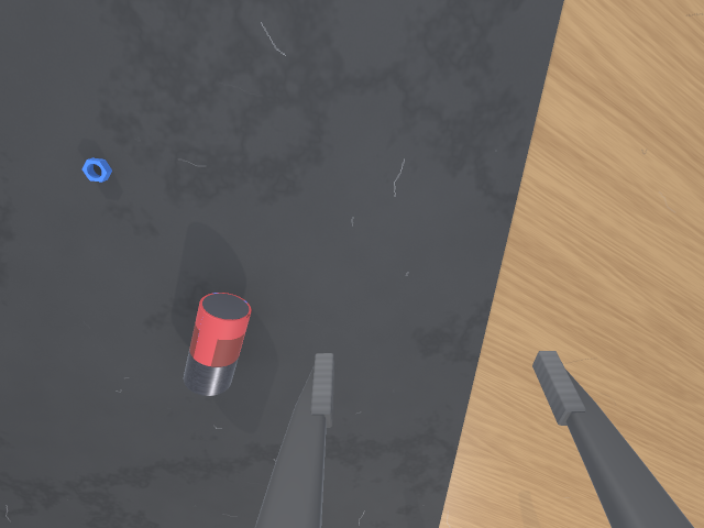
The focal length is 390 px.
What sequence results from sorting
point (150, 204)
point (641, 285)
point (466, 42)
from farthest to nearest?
point (641, 285) > point (150, 204) > point (466, 42)

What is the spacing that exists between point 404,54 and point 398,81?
0.036 feet

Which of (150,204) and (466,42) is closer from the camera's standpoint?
(466,42)

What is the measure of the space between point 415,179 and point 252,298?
0.352 feet

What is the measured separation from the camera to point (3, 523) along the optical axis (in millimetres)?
286

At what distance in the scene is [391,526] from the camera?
29.9cm

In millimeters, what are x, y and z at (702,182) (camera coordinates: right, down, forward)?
(177, -41, 198)

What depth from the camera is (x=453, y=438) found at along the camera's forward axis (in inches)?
10.36

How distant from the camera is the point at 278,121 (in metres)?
0.178

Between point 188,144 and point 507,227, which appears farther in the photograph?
point 507,227

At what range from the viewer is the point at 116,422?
0.819 ft

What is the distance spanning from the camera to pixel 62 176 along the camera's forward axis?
0.610ft

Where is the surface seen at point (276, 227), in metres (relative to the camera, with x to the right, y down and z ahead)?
(-0.038, -0.019, 0.199)

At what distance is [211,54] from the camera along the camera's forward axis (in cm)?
16.7

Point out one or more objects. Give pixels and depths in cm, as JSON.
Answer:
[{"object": "battery", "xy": [216, 343], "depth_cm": 19.6}, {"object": "nut", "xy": [91, 173], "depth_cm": 18.3}]

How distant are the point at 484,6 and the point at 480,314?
0.150 meters

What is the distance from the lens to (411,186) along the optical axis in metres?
0.192

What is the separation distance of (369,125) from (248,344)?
0.138 m
